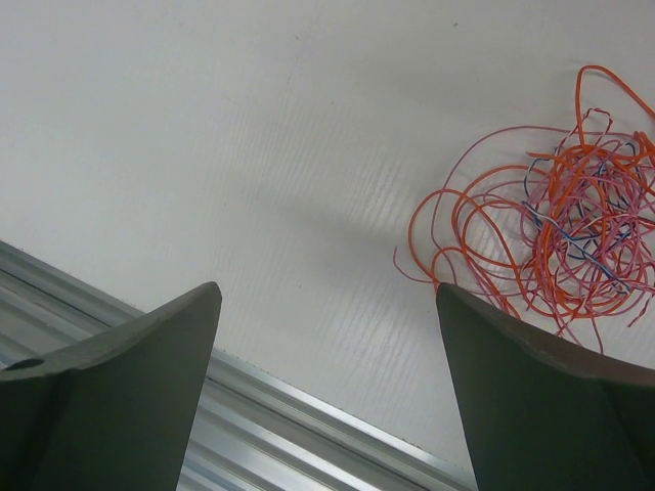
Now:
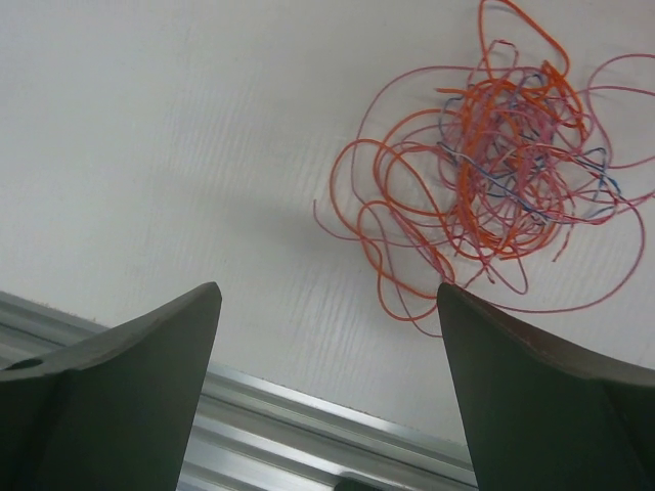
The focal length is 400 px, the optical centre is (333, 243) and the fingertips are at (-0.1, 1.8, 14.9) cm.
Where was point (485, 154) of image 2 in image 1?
[567, 215]
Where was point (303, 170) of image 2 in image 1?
[385, 210]
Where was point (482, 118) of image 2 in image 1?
[570, 183]
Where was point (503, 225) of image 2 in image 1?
[579, 286]
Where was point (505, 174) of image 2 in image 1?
[585, 236]
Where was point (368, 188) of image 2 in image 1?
[446, 235]
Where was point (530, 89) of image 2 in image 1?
[622, 156]
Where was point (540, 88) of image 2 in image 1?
[632, 156]
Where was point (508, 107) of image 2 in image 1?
[597, 173]
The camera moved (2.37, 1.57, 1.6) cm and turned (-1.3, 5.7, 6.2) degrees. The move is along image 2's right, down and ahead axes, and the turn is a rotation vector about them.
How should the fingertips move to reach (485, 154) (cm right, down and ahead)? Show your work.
Same point in image 1: (567, 215)
Lens distortion: small
Without the rotation = (567, 215) rotated by (1.3, -5.7, -6.2) degrees = (512, 186)
Disparity in y = 186 - 154 = 32 px
Pixels from centre = 186 - 243 = -57 px
Depth = (focal length · move down - pixels from centre · move ahead) / disparity = (400 · 1.57 - (-57) · 1.6) / 32 = (628 - (-91.2)) / 32 = 719.2 / 32 = 22.5 cm
Right of the camera = (x - centre x) · depth / focal length = (485 - 333) · 22.5 / 400 = 8.6 cm
Down from the camera = (y - centre y) · depth / focal length = (154 - 243) · 22.5 / 400 = -5.0 cm
From the fingertips = (right, down, depth) - fingertips = (8.6, -5.0, 22.5) - (-0.1, 1.8, 14.9) = (8.7, -6.8, 7.6) cm
Is that point where the fingertips would close? no
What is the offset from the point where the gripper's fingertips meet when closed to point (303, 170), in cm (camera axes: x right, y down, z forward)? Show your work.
Same point in image 1: (385, 210)
Lens distortion: small
Without the rotation = (385, 210) rotated by (1.3, -5.7, -6.2) degrees = (341, 198)
Disparity in x = 341 - 303 = 38 px
Pixels from centre = 341 - 333 = 8 px
Depth = (focal length · move right - pixels from centre · move ahead) / disparity = (400 · 2.37 - 8 · 1.6) / 38 = (948 - 12.8) / 38 = 935.2 / 38 = 24.6 cm
Right of the camera = (x - centre x) · depth / focal length = (303 - 333) · 24.6 / 400 = -1.8 cm
Down from the camera = (y - centre y) · depth / focal length = (170 - 243) · 24.6 / 400 = -4.5 cm
From the fingertips = (right, down, depth) - fingertips = (-1.8, -4.5, 24.6) - (-0.1, 1.8, 14.9) = (-1.7, -6.3, 9.7) cm
Is that point where the fingertips would close? no
